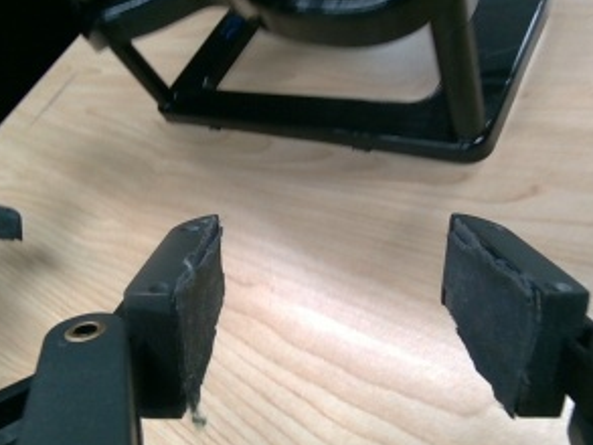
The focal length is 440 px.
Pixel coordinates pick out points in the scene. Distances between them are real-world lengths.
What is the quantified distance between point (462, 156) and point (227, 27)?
0.844 ft

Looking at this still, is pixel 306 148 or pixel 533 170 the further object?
pixel 306 148

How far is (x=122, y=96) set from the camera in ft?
1.421

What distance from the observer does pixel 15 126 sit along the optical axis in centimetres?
51.3

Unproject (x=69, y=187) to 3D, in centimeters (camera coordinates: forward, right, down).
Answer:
(38.7, -20.0, -3.1)

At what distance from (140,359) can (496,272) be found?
64 mm

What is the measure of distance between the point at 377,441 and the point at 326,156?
6.34 inches

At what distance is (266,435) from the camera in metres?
0.198

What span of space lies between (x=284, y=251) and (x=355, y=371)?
3.13 inches

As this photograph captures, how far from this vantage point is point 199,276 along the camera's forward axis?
0.081m

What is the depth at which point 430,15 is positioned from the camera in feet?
0.529

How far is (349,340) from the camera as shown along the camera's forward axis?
204 mm

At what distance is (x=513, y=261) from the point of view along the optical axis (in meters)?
0.078

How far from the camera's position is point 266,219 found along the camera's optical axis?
0.266 m

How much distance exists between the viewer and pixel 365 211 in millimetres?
239

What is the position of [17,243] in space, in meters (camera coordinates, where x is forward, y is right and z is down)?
(0.376, -0.240, 0.018)

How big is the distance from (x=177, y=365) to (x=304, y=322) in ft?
0.496

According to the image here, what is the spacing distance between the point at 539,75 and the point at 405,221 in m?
0.110

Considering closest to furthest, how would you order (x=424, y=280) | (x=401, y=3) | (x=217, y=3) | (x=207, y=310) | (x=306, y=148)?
(x=207, y=310) → (x=401, y=3) → (x=424, y=280) → (x=217, y=3) → (x=306, y=148)

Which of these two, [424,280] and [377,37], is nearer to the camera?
[377,37]

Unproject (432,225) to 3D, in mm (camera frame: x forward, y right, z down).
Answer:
(217, 67, 2)

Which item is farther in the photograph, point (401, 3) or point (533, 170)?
point (533, 170)

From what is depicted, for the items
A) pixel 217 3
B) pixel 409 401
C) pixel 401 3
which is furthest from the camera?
pixel 217 3
